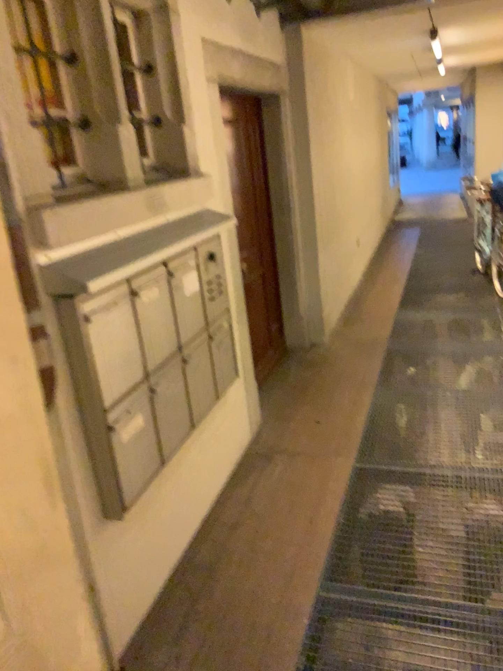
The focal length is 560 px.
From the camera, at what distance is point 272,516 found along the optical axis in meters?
2.79

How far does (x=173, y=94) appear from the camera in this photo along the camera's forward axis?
261cm

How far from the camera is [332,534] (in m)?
2.62

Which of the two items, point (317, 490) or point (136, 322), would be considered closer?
point (136, 322)

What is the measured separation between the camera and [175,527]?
2.45 meters

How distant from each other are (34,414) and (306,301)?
11.6ft

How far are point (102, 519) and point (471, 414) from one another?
8.19ft

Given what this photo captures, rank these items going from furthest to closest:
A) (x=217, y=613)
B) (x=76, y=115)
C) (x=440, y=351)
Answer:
(x=440, y=351) > (x=217, y=613) > (x=76, y=115)

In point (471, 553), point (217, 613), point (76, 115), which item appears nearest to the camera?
point (76, 115)

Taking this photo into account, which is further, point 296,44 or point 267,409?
point 296,44

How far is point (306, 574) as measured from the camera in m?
2.37

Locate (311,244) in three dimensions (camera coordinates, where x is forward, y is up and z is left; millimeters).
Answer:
(4699, 711, -518)

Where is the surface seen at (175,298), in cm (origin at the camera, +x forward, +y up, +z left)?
(234, 12, 31)

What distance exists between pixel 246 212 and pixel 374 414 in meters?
1.73

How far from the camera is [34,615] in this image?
4.84 feet

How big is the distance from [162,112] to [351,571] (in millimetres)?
2198

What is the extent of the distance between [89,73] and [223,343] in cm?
138

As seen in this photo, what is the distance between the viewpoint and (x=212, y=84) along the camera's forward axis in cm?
298

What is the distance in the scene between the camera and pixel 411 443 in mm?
3303

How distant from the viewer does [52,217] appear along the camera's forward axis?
5.66 ft

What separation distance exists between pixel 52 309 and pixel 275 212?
128 inches

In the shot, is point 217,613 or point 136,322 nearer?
point 136,322

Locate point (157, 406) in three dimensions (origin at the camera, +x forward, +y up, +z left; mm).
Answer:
(2203, -309, 368)
